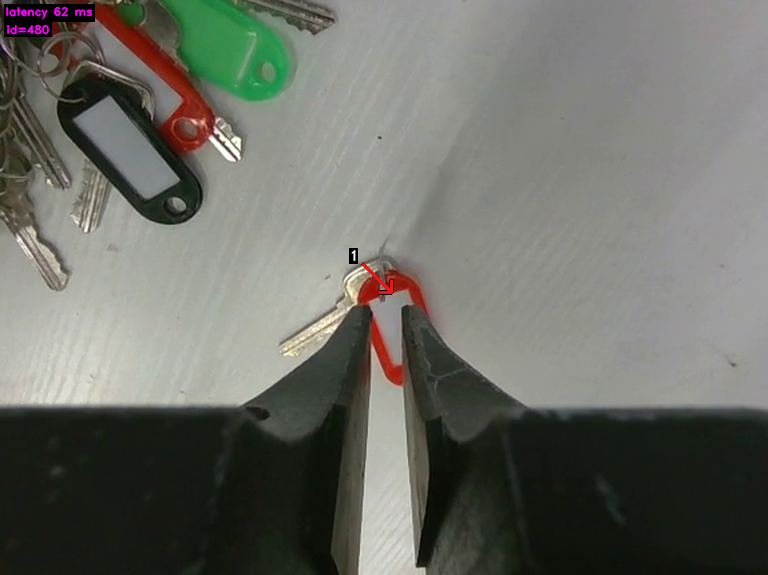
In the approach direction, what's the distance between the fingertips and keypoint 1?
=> 22 mm
